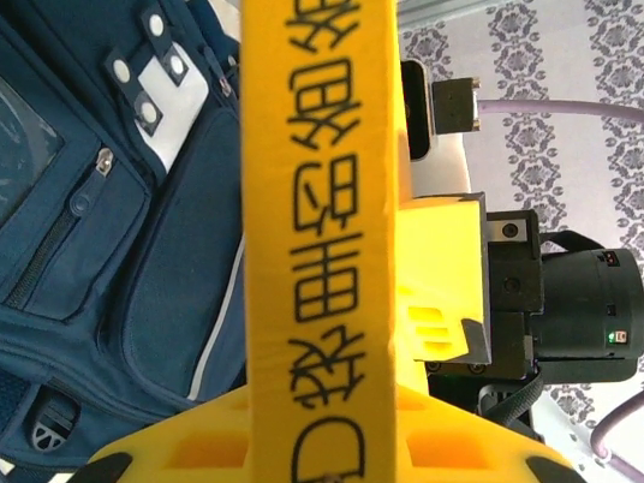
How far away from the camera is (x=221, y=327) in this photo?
1.284 ft

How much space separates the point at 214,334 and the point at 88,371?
0.112m

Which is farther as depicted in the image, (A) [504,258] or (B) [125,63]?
(B) [125,63]

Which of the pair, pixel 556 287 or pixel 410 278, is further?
pixel 556 287

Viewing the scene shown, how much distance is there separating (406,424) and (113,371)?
0.895 feet

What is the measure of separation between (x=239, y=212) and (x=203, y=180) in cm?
6.0

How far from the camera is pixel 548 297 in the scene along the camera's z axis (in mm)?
231

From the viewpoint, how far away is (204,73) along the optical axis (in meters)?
0.400

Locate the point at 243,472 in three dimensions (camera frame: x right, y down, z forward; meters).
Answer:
(-0.010, 0.029, 0.060)

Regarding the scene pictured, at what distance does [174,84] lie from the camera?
1.181 ft

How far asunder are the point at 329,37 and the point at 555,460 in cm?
6.0

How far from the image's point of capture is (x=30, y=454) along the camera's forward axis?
273 millimetres

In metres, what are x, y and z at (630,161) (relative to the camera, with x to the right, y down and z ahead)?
(0.438, -0.114, 0.662)

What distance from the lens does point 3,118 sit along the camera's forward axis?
23.2 centimetres

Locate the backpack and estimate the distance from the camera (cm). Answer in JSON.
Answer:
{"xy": [57, 206], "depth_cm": 25.8}

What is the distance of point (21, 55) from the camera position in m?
0.239

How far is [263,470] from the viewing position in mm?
48

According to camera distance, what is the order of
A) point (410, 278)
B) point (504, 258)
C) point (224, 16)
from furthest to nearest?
point (224, 16)
point (504, 258)
point (410, 278)
